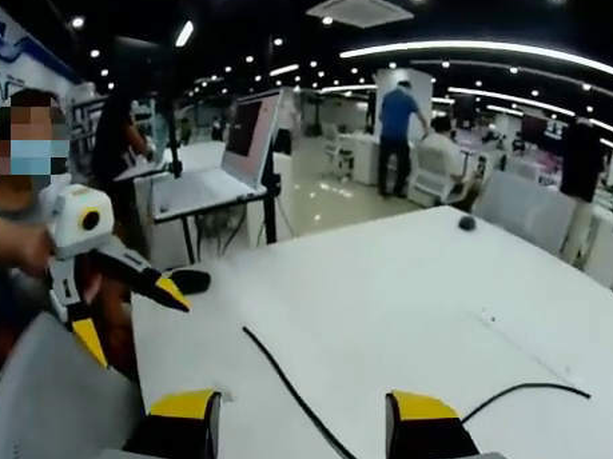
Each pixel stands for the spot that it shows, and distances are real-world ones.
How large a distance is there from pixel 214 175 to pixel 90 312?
66.1 cm

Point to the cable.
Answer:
(299,399)

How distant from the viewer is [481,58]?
3396mm

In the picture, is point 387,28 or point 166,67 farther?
point 387,28

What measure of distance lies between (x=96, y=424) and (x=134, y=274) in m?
0.197

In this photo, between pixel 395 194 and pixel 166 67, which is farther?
pixel 395 194

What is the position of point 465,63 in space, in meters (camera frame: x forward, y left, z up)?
(3.834, -2.856, 3.050)

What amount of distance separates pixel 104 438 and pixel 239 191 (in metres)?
0.566

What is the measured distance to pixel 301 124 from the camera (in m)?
5.545

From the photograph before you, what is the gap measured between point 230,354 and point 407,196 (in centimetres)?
343.2

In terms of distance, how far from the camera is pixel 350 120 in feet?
18.137

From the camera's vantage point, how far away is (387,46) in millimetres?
3458

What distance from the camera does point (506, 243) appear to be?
80.3 centimetres

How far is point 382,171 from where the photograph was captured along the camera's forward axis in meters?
3.515

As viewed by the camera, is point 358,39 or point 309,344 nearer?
point 309,344

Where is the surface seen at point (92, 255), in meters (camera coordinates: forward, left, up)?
(0.244, 0.233, -0.023)

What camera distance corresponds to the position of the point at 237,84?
4.832 meters

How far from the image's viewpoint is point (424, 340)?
416 mm
